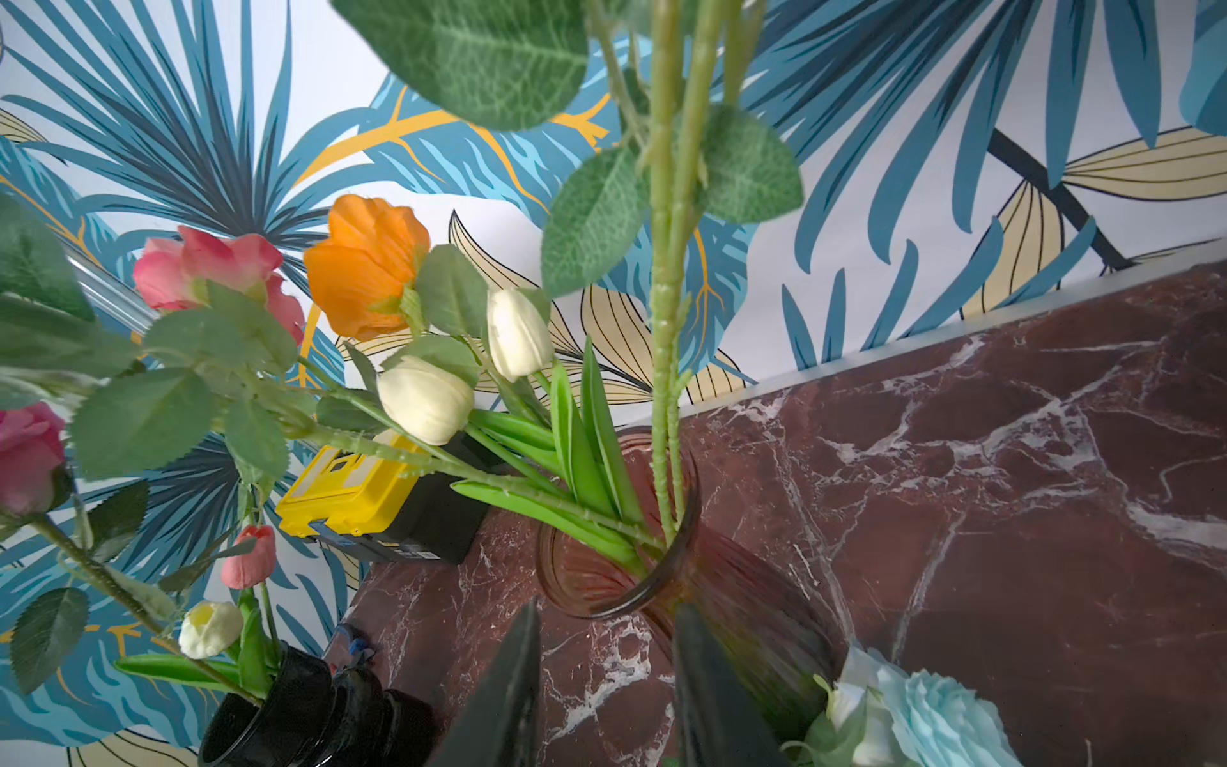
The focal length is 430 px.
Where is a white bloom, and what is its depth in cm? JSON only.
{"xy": [428, 397], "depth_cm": 21.1}
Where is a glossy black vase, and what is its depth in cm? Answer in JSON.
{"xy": [326, 720], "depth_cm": 40.3}
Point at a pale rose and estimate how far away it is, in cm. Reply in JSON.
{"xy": [172, 273], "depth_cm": 24.2}
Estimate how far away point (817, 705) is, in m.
0.27
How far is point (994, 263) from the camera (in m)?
0.40
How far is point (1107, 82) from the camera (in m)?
0.31
